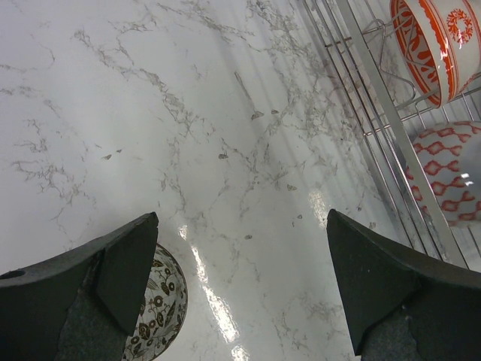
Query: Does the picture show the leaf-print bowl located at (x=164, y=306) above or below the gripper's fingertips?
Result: below
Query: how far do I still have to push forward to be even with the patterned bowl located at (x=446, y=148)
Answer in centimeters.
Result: around 11.3 cm
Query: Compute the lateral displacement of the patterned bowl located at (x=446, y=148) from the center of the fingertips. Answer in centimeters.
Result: 18.7 cm to the right
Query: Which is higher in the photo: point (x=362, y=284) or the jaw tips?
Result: the jaw tips
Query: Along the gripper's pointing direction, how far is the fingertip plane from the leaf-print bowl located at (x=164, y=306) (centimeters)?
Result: around 1.1 cm
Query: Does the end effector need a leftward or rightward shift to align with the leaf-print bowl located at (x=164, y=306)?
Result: left
